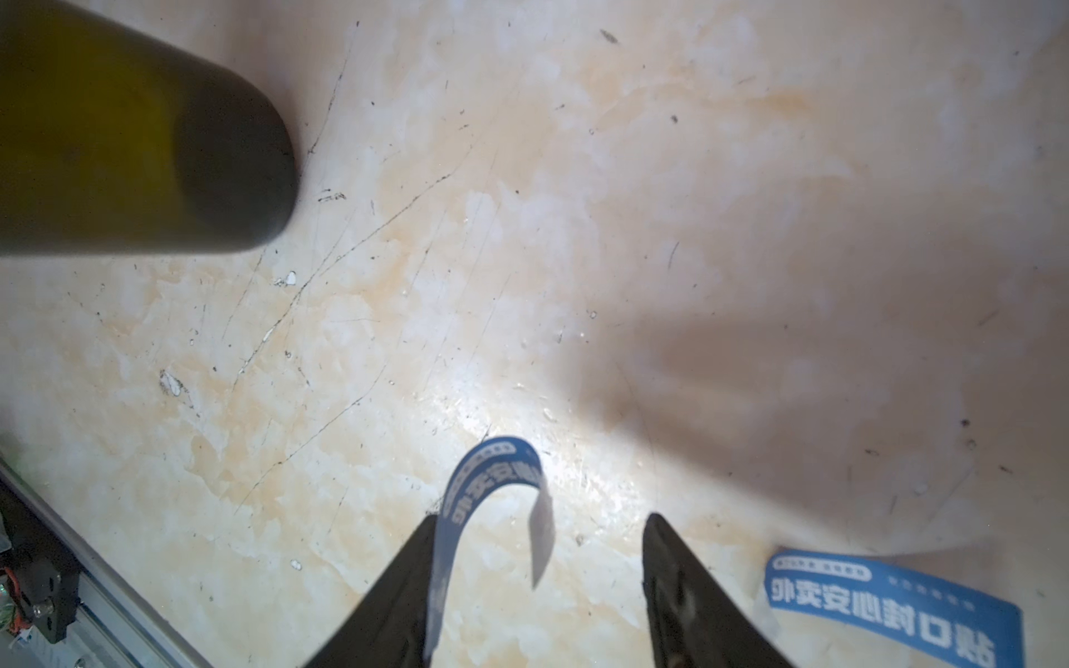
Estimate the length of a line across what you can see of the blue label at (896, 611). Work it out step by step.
Physical span ≈ 2.1 cm
Edges: (888, 637), (909, 570)
Apparent span = sqrt((909 - 888)^2 + (637 - 570)^2) = 70 px
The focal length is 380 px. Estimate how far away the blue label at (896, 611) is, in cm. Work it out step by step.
Distance = focal length * physical span / apparent span = 380 * 2.1 / 70 = 11.4 cm
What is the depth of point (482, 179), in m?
0.147
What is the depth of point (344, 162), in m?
0.168
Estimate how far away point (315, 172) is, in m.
0.175
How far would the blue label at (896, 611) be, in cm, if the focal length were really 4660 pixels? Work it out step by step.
Distance = focal length * physical span / apparent span = 4660 * 2.1 / 70 = 139.8 cm
